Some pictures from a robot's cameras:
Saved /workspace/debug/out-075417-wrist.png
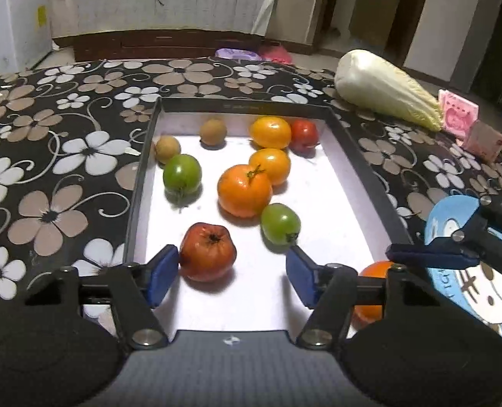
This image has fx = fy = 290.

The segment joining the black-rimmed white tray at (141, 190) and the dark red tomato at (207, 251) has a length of six centimetres.
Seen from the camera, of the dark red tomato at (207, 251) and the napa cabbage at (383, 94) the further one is the napa cabbage.
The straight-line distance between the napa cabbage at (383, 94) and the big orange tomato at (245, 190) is thirty centimetres.
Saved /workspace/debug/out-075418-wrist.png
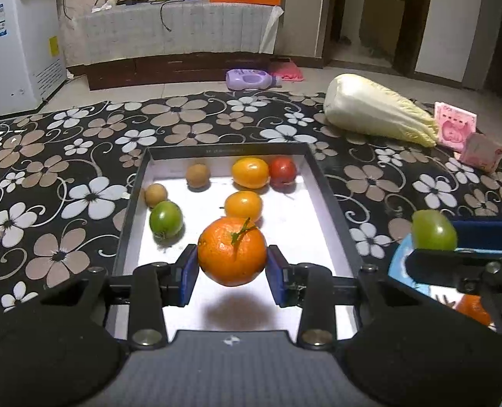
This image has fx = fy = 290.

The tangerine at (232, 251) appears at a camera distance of fourteen centimetres.
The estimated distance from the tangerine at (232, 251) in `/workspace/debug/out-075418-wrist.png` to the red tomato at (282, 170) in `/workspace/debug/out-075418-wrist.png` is seventeen centimetres.
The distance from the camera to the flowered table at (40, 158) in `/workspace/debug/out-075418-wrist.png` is thirty-two centimetres.
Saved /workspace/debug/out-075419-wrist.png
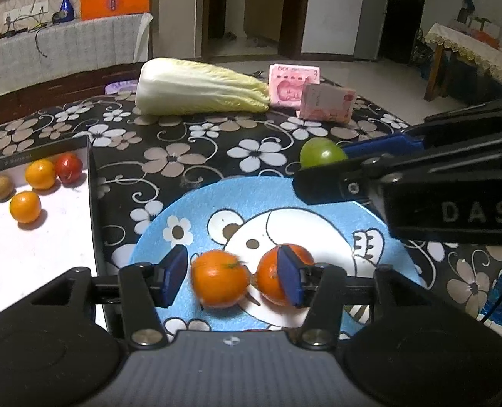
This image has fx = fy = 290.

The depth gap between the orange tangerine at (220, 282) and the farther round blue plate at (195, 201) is six centimetres.
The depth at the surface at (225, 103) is forty centimetres.
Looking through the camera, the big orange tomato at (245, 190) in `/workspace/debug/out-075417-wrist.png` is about twenty centimetres away.
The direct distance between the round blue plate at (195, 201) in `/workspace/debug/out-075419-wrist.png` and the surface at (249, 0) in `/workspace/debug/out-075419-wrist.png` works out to three hundred sixty-one centimetres.
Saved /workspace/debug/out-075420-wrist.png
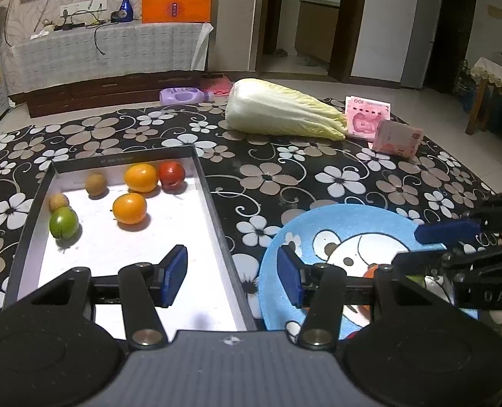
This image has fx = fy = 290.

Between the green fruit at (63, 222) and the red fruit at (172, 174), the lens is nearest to the green fruit.
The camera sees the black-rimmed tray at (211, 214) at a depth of twenty-five centimetres.
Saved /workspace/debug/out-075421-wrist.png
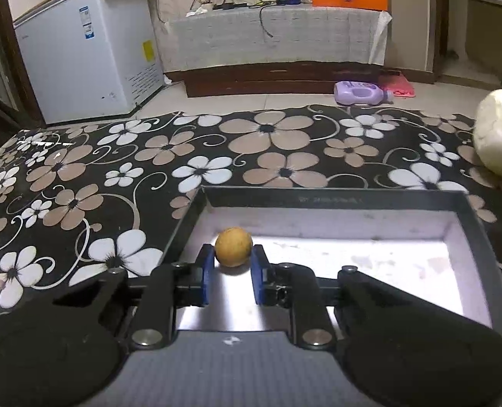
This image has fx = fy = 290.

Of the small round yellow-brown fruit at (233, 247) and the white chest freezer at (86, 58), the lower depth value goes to the small round yellow-brown fruit.
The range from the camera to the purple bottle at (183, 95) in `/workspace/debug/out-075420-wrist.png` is one hundred fifty-six centimetres.
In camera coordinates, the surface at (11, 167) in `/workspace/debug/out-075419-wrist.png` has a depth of twenty-four centimetres.
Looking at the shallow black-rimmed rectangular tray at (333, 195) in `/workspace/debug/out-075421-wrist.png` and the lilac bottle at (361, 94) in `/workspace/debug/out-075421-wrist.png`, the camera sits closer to the shallow black-rimmed rectangular tray.
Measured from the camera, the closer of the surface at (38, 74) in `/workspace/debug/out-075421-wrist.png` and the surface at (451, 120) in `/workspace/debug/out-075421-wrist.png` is the surface at (451, 120) in `/workspace/debug/out-075421-wrist.png`.
